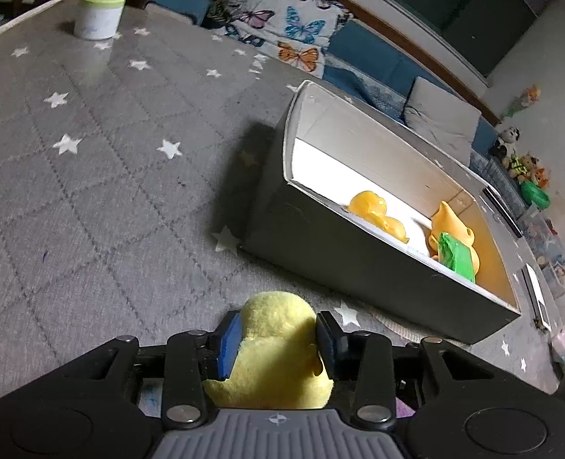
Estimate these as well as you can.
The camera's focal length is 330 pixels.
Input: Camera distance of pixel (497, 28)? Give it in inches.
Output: About 83.9 in from the camera.
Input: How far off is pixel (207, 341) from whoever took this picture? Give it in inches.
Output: Depth: 4.2 in.
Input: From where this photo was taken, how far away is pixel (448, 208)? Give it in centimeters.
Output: About 36.3 cm.
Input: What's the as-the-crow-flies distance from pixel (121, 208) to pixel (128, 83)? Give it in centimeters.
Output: Approximately 17.1 cm.
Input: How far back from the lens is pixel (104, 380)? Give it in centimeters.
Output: I'd say 6.4 cm.
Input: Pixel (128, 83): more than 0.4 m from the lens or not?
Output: Nope.
